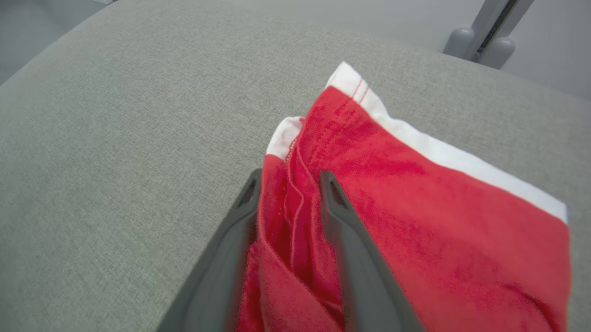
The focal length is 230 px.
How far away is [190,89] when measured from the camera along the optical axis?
0.226 m

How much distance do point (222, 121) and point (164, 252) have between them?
11.2 cm

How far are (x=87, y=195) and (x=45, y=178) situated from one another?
2.44 inches

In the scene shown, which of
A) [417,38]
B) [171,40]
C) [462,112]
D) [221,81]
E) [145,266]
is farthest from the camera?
[417,38]

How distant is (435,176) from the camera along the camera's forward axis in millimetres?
133

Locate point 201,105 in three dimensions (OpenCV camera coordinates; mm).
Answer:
(-87, -53, 213)

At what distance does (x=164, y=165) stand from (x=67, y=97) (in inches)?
7.38

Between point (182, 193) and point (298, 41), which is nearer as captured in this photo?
point (182, 193)

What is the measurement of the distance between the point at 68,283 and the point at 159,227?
7.8 cm

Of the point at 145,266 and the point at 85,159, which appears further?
the point at 85,159

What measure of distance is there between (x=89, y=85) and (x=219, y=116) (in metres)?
0.185

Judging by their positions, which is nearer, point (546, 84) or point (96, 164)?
point (96, 164)

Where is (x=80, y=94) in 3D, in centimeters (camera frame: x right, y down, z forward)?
(-24.4, -7.7, 25.1)

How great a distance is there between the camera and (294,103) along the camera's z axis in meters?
0.202

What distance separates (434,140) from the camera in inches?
6.37

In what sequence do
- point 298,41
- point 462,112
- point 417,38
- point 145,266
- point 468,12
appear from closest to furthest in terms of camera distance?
point 145,266
point 462,112
point 298,41
point 468,12
point 417,38

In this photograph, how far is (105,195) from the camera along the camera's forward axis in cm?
18.1

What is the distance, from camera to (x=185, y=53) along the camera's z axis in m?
0.260

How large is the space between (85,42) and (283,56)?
304 millimetres

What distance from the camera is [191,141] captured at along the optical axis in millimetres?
193

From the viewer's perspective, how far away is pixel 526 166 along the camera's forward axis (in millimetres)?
155

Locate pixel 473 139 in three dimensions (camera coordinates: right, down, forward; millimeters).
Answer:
(137, -17, 170)

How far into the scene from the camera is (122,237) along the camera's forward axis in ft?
0.534
